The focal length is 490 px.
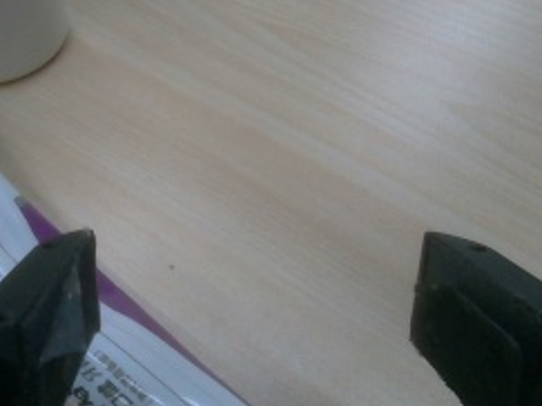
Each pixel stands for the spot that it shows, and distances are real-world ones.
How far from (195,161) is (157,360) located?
0.092 metres

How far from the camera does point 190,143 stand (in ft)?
0.640

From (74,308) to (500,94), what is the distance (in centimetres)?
21.1

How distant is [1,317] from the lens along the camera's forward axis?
6.2 centimetres

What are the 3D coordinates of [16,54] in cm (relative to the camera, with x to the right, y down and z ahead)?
(-10.4, -6.1, 19.0)

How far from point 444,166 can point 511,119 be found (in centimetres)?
4.4

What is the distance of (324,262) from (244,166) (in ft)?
0.163

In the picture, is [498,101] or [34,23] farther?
[498,101]

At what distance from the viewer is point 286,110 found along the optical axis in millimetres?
211

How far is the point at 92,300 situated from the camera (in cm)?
9.1

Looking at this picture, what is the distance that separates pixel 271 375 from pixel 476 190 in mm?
109

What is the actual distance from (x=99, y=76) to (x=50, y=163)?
0.171 ft

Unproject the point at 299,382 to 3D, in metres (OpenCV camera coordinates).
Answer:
(0.008, 0.054, 0.145)

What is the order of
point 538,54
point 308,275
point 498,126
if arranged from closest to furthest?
point 308,275
point 498,126
point 538,54

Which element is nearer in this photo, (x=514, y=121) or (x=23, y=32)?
(x=23, y=32)

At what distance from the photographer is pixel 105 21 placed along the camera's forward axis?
235 millimetres

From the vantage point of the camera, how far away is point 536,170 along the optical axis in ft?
0.674

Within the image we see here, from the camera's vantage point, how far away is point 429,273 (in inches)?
3.73

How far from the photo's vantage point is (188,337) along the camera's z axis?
0.148 m

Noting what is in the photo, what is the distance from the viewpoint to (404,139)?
0.208 m

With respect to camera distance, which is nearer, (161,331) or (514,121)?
(161,331)

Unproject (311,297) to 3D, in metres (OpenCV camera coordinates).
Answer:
(0.013, 0.031, 0.162)

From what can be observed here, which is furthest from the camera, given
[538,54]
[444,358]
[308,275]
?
[538,54]
